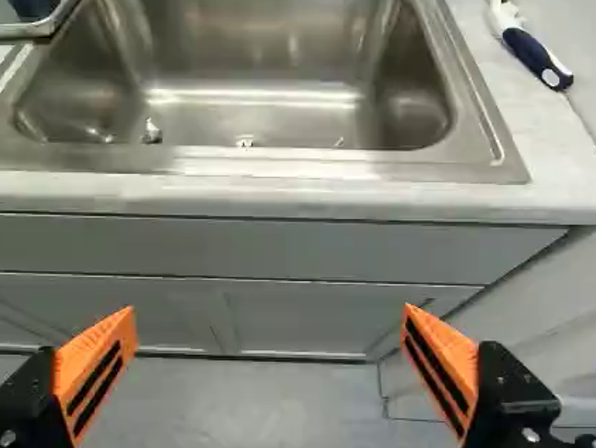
Is the point at [122, 349] nearer to the camera than the sink near [225, 161], or the other way round? point at [122, 349]
Depth estimate for the point at [134, 214], please. Measure in mm. Number only. 349
Work out how far the point at [342, 201] is from the camera's viewpoint. Measure in mm. Number only. 348
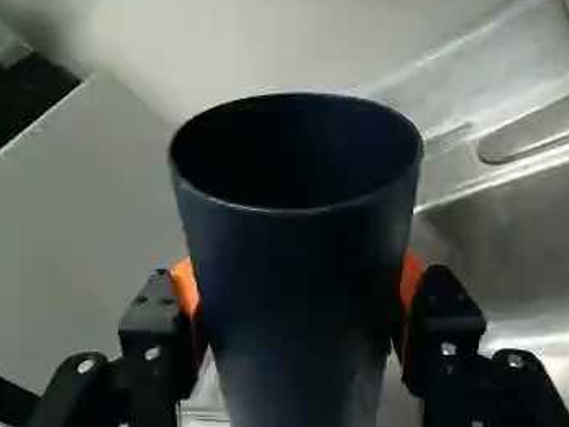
Is the point at [425, 73] nearer to the camera than the point at [20, 265], or the other way round? point at [20, 265]
Depth estimate for the point at [455, 408], please. Measure in mm. Number only. 108
Work out how far the point at [412, 406] is from the camera's viewpoint. Measure in mm. Number only. 393
